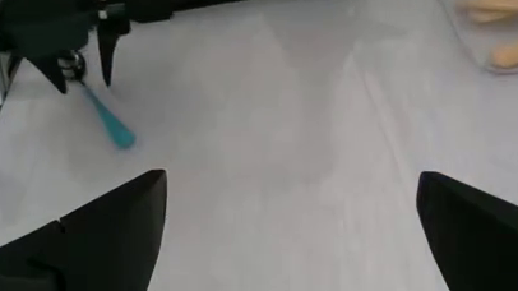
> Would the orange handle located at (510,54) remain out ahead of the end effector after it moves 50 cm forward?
no
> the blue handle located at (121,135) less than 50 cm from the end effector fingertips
yes
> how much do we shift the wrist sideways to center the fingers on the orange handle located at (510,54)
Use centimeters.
right 21.9 cm
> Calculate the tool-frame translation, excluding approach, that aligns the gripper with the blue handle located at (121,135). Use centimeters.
left 13.1 cm and down 9.1 cm
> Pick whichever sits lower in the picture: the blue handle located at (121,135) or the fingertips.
the fingertips
